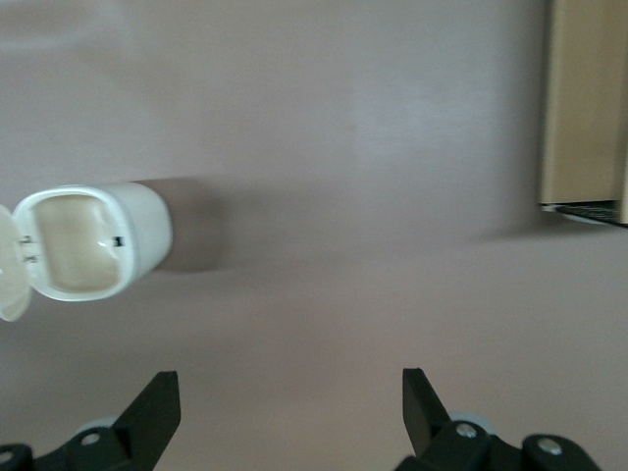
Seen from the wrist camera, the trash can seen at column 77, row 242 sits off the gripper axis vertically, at 10 millimetres up.
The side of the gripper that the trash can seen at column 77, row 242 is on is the left.
